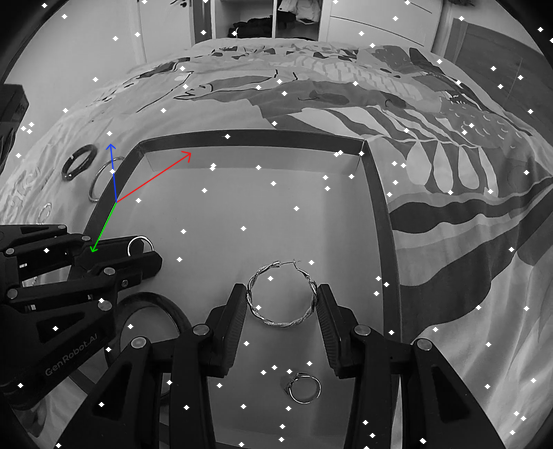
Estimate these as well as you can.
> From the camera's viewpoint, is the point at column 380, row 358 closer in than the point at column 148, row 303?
Yes
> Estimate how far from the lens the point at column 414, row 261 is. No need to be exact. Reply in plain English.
Depth: 0.13 metres.
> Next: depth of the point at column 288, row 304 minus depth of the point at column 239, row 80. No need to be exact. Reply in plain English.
About -0.18 metres.
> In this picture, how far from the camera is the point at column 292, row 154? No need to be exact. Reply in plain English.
Depth: 0.16 metres.
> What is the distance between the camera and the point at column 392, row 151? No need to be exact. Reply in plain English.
About 0.20 metres.
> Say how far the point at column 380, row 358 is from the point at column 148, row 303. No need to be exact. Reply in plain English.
They're about 0.13 metres apart.
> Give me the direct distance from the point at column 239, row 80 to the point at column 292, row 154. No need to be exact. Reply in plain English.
Around 0.27 metres.
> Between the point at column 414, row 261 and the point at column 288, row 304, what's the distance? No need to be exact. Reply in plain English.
It comes to 0.10 metres.
